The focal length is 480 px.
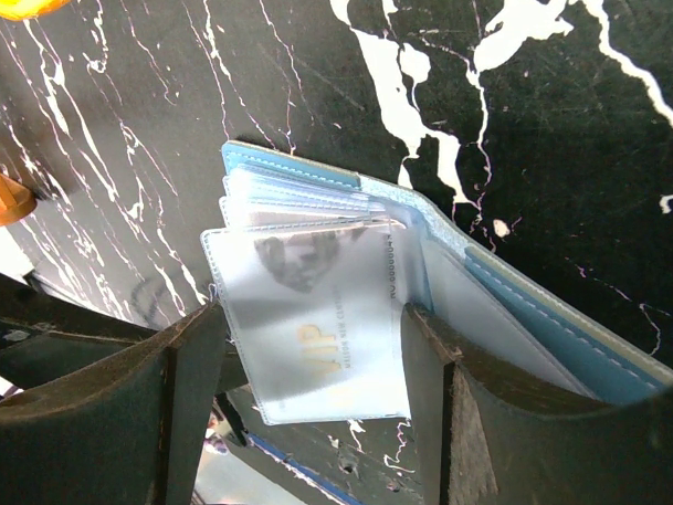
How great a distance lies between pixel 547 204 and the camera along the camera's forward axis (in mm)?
105

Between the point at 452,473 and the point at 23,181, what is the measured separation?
0.409m

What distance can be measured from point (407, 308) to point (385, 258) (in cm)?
1.7

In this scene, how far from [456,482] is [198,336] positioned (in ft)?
0.227

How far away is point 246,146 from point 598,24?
0.110 m

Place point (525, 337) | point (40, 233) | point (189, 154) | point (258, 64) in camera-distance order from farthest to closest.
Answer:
point (40, 233), point (189, 154), point (258, 64), point (525, 337)

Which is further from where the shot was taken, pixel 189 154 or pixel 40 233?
pixel 40 233

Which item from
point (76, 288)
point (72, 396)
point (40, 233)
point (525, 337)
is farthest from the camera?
point (76, 288)

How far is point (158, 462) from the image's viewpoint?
9.4 centimetres

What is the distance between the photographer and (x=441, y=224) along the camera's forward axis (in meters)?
0.121

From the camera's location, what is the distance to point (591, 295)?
110 millimetres

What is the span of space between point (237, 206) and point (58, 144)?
196mm

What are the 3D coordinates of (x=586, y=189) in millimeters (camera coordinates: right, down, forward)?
(51, -13, 97)

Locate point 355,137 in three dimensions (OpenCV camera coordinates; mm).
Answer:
(5, -31, 130)

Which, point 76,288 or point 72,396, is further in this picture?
point 76,288

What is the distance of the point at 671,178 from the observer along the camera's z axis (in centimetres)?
8.6

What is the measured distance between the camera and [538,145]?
0.324ft

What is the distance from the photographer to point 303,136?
0.143 metres

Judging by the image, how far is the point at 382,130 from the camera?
0.123 metres

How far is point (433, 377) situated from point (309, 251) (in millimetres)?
49

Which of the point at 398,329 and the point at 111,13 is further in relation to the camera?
the point at 111,13

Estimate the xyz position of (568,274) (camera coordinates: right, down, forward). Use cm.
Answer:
(5.4, 0.5, 11.1)

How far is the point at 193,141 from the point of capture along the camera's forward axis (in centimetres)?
18.3
